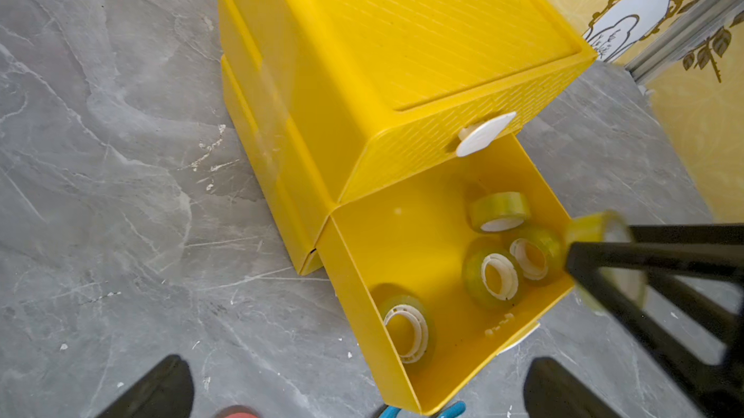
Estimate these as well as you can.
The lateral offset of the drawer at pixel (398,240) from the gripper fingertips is 3.8 cm right.
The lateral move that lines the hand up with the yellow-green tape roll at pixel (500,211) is 12.3 cm right.
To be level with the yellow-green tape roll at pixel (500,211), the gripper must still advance 19.0 cm.
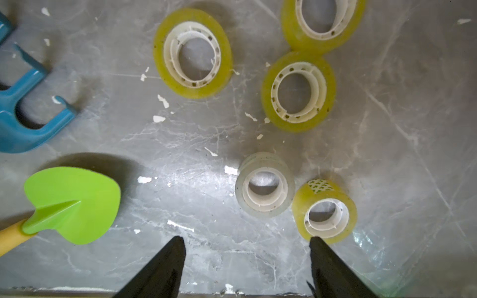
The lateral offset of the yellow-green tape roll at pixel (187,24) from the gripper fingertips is 3.5 cm left.
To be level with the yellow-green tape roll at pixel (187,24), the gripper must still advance 6.1 cm.
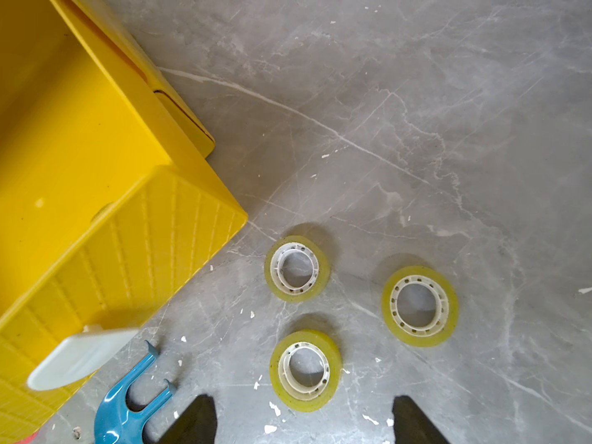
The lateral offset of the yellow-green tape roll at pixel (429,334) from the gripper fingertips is 8.0 cm right.
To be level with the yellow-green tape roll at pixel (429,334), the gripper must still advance 7.2 cm.
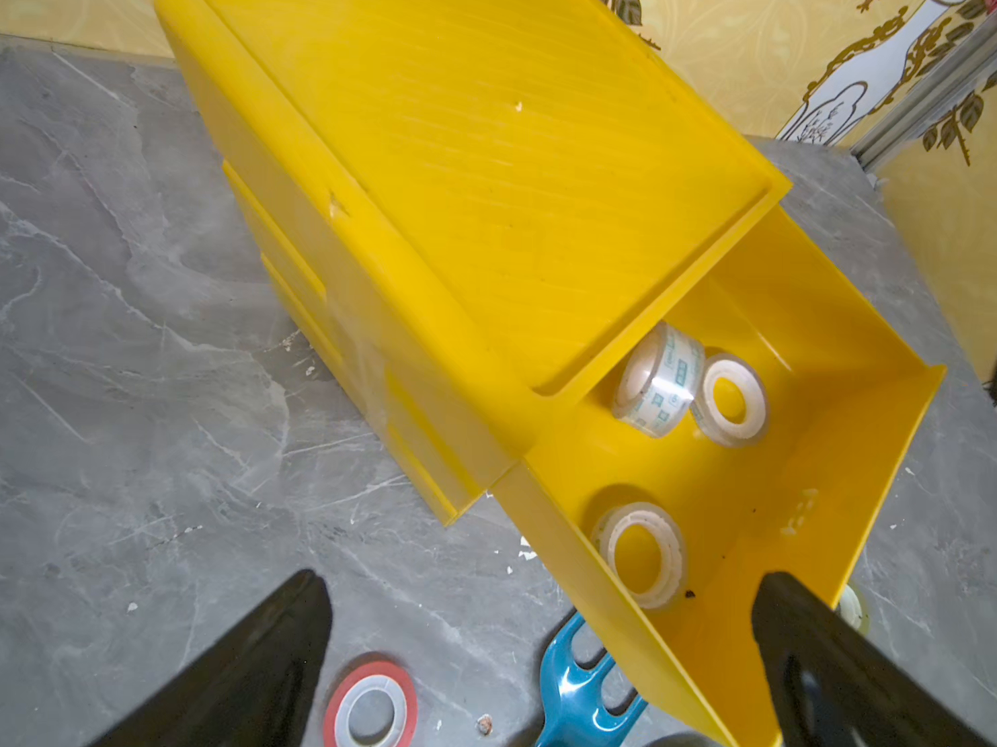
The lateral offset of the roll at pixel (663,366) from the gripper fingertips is 5.5 cm right.
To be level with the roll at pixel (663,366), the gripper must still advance 10.6 cm.
